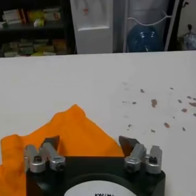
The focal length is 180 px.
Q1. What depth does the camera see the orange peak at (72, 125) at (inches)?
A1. 9.8

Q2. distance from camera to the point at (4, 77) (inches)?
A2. 13.8

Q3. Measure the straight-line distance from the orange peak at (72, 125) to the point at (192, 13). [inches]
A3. 69.4

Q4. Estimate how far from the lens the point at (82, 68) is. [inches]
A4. 14.1

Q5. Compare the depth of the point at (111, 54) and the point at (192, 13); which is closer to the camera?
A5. point at (111, 54)

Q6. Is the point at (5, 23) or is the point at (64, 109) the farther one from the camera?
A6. point at (5, 23)

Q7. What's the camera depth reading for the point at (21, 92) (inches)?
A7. 12.4

